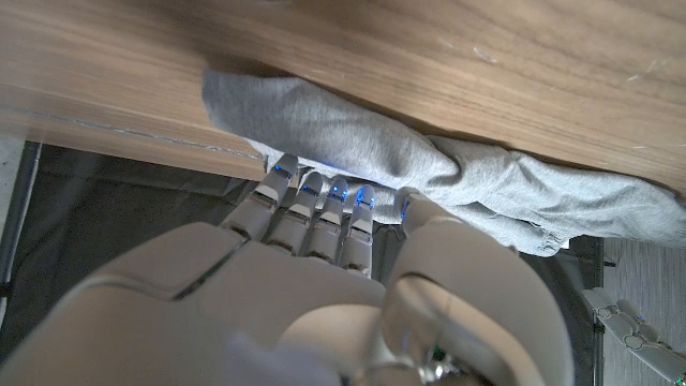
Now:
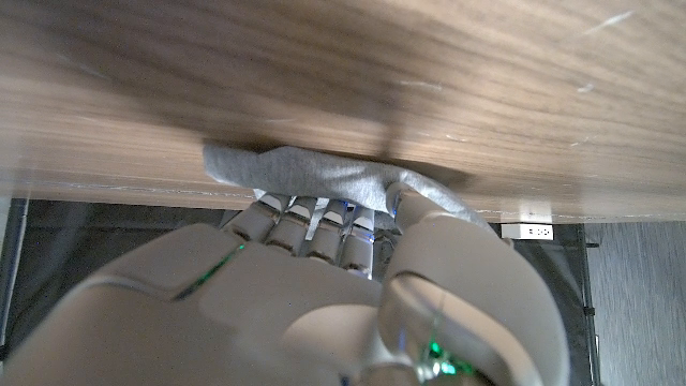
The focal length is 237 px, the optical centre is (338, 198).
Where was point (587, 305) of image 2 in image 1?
[598, 322]
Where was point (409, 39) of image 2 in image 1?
out of view
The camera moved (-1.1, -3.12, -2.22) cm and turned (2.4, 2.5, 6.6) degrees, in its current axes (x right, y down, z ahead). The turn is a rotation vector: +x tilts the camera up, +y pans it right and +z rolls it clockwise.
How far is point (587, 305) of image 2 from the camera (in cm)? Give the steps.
In image 1: (598, 322)
Lens distortion: small, but non-square pixels can throw off triangulation
Depth by eye ≈ 82.8 cm
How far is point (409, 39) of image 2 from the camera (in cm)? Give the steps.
In image 1: out of view, so can't triangulate
Depth by eye ≈ 6.3 cm
